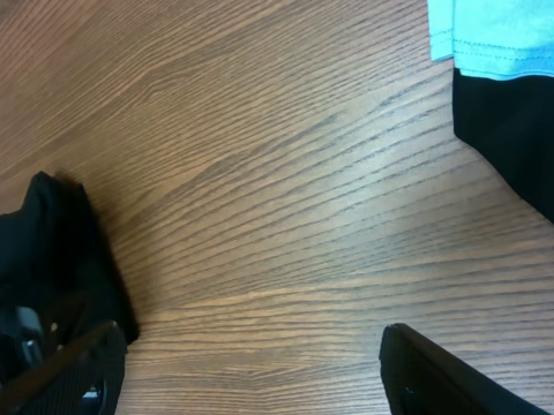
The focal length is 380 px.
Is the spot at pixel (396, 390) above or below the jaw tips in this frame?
Below
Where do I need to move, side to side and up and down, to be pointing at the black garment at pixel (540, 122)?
Right 160 mm, up 28 mm
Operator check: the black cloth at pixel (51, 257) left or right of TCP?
Left
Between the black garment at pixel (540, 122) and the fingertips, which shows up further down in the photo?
The fingertips
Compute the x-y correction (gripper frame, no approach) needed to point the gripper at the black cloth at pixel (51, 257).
Left 210 mm, down 138 mm
